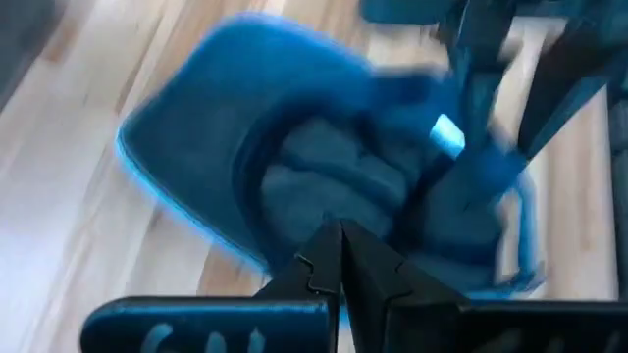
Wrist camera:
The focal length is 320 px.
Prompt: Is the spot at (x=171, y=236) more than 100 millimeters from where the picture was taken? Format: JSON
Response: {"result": true}

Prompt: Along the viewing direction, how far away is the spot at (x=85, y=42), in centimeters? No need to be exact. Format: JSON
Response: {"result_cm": 24}

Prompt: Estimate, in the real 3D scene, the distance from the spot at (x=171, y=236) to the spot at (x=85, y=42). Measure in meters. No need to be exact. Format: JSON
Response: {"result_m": 0.16}

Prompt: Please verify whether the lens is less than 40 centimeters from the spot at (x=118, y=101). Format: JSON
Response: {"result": true}

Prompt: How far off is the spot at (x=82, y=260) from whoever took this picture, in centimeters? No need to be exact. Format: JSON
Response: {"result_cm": 21}

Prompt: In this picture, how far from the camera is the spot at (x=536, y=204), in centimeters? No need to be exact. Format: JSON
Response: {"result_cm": 34}

